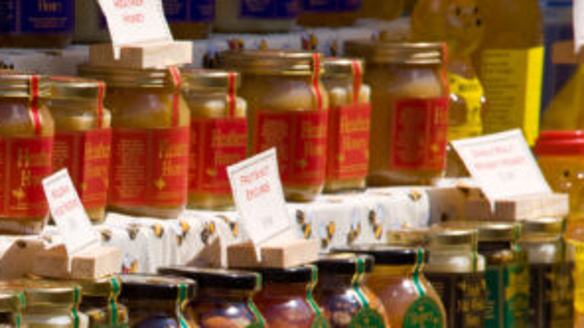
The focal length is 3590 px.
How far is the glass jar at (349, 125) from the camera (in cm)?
604.3
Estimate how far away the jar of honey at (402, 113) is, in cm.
626.1
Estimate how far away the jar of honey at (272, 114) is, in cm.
584.4
